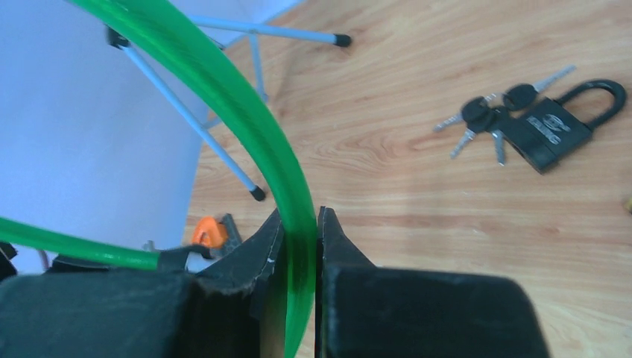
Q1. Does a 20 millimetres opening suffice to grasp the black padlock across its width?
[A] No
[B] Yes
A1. A

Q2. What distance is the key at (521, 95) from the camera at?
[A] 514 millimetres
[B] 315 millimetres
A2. B

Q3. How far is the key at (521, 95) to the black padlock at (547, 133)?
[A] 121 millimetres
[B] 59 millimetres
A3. B

